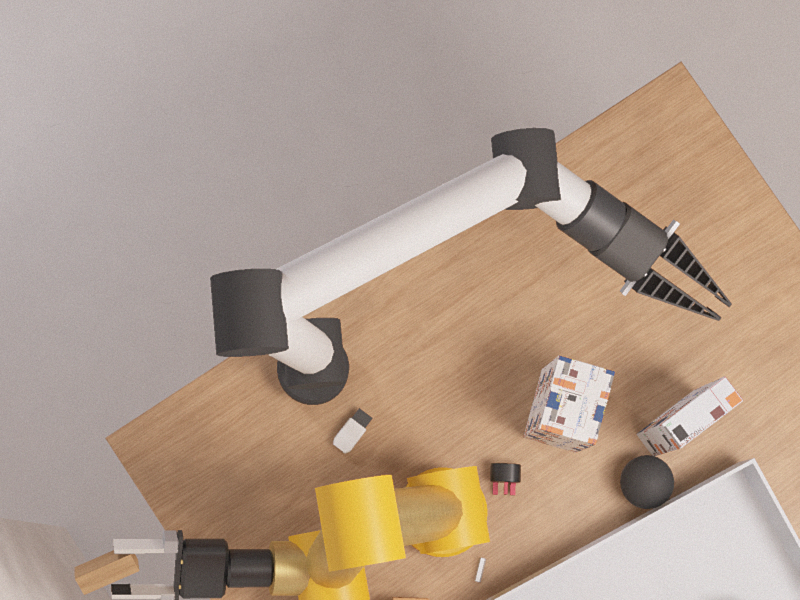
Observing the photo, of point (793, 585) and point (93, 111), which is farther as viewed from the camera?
point (93, 111)

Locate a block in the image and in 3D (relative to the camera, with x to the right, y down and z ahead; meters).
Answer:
(105,570), at (-0.342, 0.314, 2.139)

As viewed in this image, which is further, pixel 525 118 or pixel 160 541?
pixel 525 118

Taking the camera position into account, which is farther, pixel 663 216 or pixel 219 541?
pixel 663 216

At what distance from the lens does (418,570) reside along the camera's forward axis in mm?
2285

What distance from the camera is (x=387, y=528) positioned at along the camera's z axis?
1957mm

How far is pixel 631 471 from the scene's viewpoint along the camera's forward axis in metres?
2.262

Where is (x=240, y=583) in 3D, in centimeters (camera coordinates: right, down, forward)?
(-18.8, 33.4, 217.0)

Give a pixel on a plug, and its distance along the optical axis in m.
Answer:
[352,431], 2.290 m

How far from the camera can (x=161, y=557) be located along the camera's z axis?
3.133 metres

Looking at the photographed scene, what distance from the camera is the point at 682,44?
3308 millimetres

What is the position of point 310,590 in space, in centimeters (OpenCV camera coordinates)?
(-10.6, 34.3, 217.3)

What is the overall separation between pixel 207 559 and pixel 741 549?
67.1 centimetres

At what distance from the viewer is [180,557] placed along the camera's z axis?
2.156 m

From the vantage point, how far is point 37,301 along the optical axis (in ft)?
10.445

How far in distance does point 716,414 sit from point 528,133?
17.73 inches

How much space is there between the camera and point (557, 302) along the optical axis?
234.2 centimetres

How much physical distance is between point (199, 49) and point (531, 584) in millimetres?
1362

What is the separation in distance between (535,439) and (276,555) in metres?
0.361
